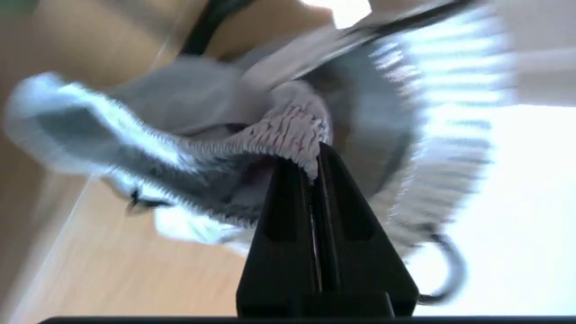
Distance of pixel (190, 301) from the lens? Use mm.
About 730 mm.
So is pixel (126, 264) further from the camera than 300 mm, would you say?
Yes.
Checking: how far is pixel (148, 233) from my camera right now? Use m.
Its depth is about 0.646 m.
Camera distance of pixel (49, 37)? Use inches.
Approximately 18.4 in.
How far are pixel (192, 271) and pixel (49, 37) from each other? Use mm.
It comes to 554 mm.
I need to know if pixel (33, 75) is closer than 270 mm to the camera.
No.
